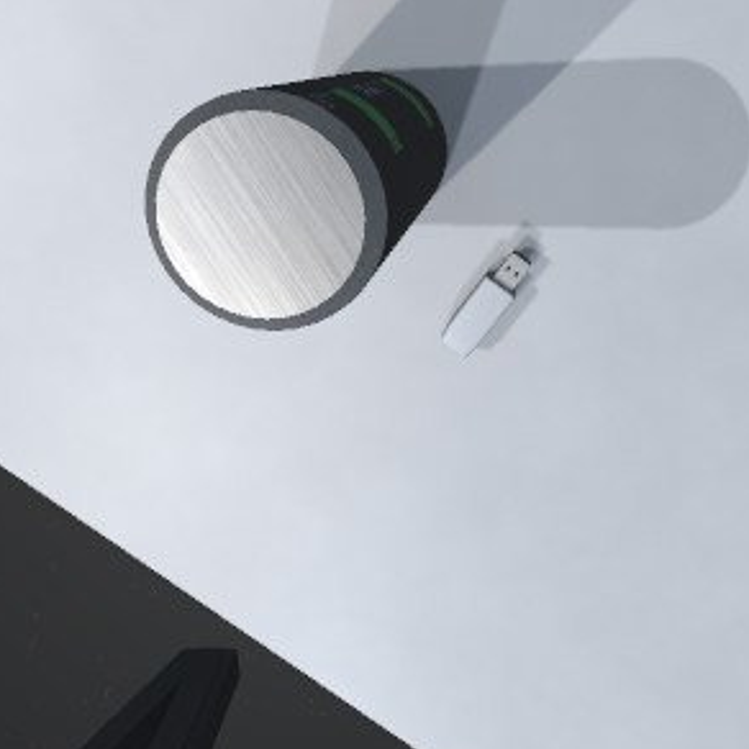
Prompt: In the wrist-mounted camera's picture, how far above or below the tool's aim does the can at x=291, y=193 appear, in centimetres? Round it. Number only. Use signs: + is up.
Response: 3

Prompt: Does the can at x=291, y=193 lie left or right of the jaws?
Response: left

Prompt: For point x=714, y=386, what's the left/right correction for the gripper, in centimetres? Round it. Number only. Positive means right.
Response: 7

Prompt: Is the plug at x=486, y=303 at a distance of less than 50 cm from the tips of the gripper fingers? (yes/no)
Response: yes

Prompt: fingertips to the can at x=291, y=193, forward component along the gripper's axis only, in centimetres? Round it. Number only.
Response: 11

Prompt: How far is point x=160, y=514 from my fingertips, in centimetres? Round it. Number only.
Response: 30

